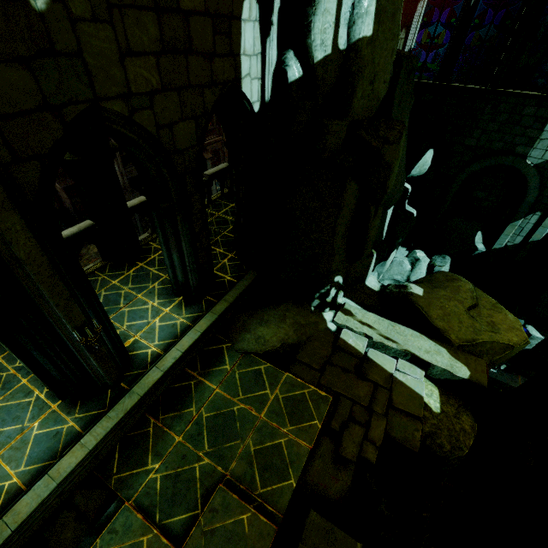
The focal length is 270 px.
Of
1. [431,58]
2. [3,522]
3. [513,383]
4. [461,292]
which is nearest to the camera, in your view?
[3,522]

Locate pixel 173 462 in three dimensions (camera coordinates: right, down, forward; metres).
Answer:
(-1.81, 3.40, 4.93)

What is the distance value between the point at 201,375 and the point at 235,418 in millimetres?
1244

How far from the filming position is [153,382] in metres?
5.59

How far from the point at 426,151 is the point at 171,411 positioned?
16.5m

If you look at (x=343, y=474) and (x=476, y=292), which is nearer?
(x=343, y=474)

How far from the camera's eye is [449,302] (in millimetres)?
7871

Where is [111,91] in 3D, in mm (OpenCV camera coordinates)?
(-2177, -2452, 3676)

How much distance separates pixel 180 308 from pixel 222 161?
761 inches

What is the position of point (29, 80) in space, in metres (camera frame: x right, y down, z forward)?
(-2.62, -2.08, 2.94)

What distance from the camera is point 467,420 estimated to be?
614 cm

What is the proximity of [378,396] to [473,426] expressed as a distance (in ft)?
7.30

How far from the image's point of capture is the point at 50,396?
543 cm

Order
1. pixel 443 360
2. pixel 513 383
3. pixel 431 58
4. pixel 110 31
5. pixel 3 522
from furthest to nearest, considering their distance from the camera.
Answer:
pixel 431 58
pixel 513 383
pixel 443 360
pixel 3 522
pixel 110 31

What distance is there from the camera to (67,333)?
171 inches

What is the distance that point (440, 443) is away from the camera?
575 cm

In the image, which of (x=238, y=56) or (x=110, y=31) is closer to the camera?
(x=110, y=31)

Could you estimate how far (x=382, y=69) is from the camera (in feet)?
21.9

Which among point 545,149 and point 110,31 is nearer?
point 110,31

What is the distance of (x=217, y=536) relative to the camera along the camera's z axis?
417 centimetres

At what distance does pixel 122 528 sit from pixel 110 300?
4921mm

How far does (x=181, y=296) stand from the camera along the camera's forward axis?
7.57 m

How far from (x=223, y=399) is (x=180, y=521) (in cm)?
199
